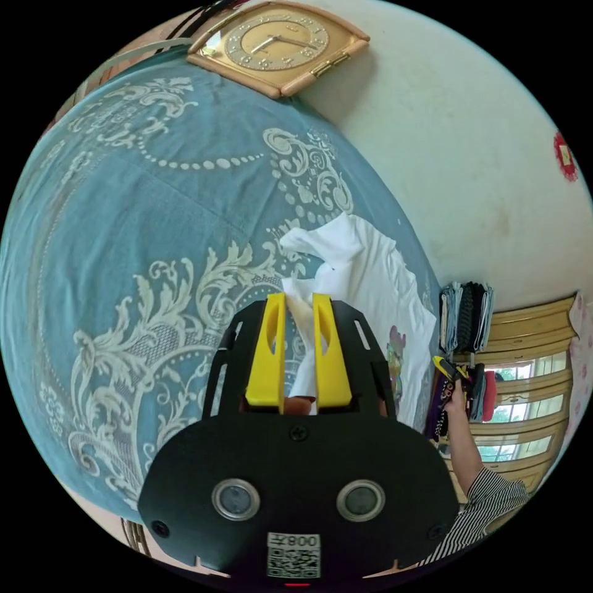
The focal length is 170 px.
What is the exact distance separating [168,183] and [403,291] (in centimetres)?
53.5

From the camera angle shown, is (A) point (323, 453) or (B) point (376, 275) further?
(B) point (376, 275)

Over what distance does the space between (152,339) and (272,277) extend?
0.139 metres

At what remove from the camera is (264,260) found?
0.193m

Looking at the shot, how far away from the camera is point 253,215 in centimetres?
18.9

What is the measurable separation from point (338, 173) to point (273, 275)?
312 millimetres

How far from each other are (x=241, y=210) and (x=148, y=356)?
0.587ft

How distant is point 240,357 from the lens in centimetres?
7.6

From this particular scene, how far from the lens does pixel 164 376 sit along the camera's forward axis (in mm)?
114

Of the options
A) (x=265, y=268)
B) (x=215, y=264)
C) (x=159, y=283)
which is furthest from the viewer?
(x=265, y=268)

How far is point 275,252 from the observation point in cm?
20.3

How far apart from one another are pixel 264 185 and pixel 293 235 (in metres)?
0.085

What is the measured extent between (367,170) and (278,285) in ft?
1.682

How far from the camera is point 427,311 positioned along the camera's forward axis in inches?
22.45

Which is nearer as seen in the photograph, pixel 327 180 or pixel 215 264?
pixel 215 264

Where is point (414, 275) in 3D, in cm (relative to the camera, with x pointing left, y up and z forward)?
(-38.8, 8.8, 50.5)

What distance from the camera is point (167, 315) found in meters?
0.125

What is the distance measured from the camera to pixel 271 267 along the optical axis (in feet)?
0.650

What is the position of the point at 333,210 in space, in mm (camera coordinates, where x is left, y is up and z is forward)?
(-65, 170, 292)

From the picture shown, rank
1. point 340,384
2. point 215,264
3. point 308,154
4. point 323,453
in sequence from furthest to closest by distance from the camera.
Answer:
point 308,154 > point 215,264 > point 340,384 > point 323,453

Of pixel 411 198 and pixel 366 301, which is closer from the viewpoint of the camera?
pixel 366 301

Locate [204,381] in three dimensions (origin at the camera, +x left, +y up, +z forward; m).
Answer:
(0.088, -0.073, 0.136)

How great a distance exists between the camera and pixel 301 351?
214 millimetres
